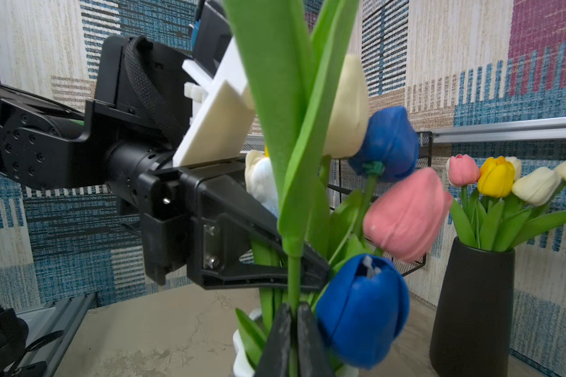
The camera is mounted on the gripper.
In standard pixel coordinates, does the blue tulip near (x=363, y=305) have a smaller x-coordinate than the black vase?
yes

To hold on to the black vase with a single half-width crop, which side should I cut away, right or left?
left

To extend this photo's scene beyond the gripper, continuing away from the pink tulip near (x=402, y=222), should I add canvas on the left or right edge?
left

Taking rightward in the camera view as positive, is the sideways position of the pink tulip near (x=402, y=222) minus that of the gripper negative or positive?
positive

Which of the black vase or the pink tulip near (x=402, y=222) could the wrist camera touch with a longer straight move?
the black vase

